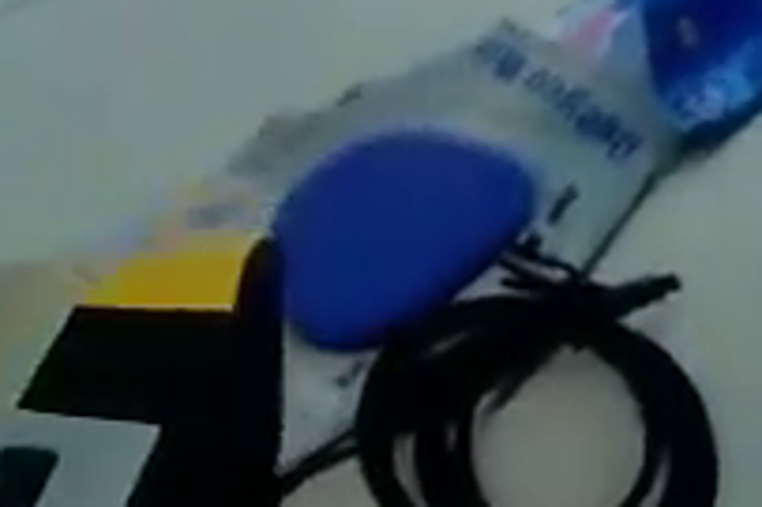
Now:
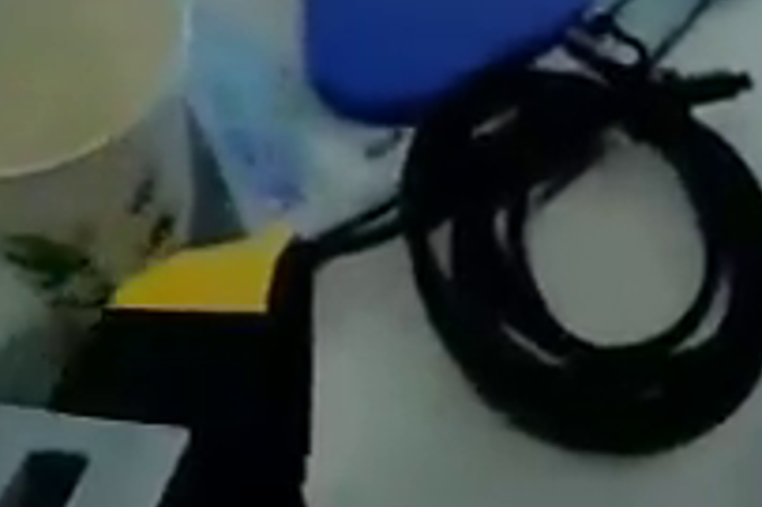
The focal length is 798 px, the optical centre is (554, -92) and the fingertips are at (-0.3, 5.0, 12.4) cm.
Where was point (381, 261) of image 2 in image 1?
[354, 471]
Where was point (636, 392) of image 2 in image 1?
out of view
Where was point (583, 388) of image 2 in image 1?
out of view
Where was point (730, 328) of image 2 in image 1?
out of view
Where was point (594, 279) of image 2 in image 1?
[537, 482]
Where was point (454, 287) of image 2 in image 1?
[412, 490]
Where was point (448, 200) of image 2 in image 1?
[404, 421]
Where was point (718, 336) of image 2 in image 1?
out of view
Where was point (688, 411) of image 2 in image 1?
out of view
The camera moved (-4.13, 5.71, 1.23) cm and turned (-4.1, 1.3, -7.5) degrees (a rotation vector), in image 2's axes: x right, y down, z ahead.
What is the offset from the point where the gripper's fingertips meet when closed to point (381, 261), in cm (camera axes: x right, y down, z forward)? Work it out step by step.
In image 1: (354, 471)
Lens distortion: too large to triangulate
Depth ≈ 19.5 cm
Right of the camera ≈ -4.7 cm
Down from the camera ≈ 9.4 cm
From the fingertips = (right, down, depth) − fingertips = (-4.7, 9.4, 19.5) − (-0.3, 5.0, 12.4) = (-4.4, 4.4, 7.1) cm
Is that point where the fingertips would close? no
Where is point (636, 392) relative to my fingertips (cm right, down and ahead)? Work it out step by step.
In image 1: out of view, so can't triangulate
Depth ≈ 16.9 cm
Right of the camera ≈ 2.0 cm
Down from the camera ≈ 11.9 cm
From the fingertips = (right, down, depth) − fingertips = (2.0, 11.9, 16.9) − (-0.3, 5.0, 12.4) = (2.3, 6.9, 4.5) cm
Is that point where the fingertips would close? no
